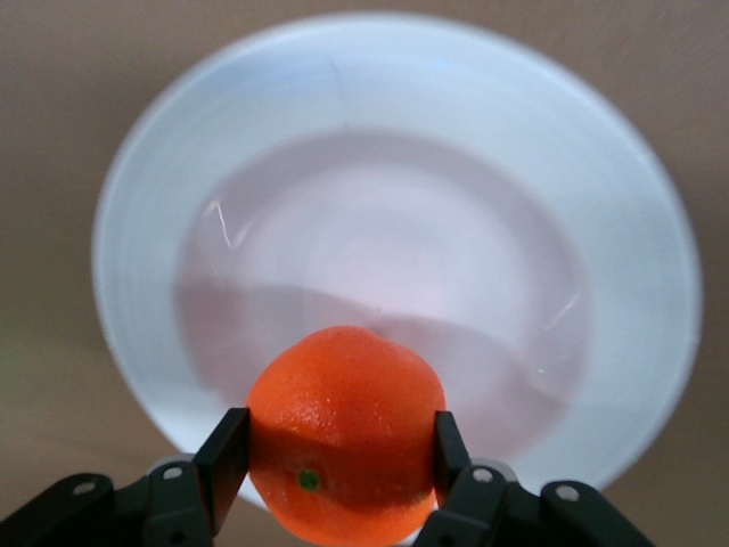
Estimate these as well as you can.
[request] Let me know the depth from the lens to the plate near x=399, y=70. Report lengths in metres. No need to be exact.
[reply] Roughly 0.14 metres.
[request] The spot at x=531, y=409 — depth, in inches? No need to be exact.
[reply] Maybe 7 inches.
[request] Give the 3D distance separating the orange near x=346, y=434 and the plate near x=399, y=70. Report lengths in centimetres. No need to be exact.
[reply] 12 centimetres or so.
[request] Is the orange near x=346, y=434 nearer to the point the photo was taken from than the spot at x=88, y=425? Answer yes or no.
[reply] yes
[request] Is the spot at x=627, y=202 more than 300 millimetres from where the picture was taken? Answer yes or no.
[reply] no
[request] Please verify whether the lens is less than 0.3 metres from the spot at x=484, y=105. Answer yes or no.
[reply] yes
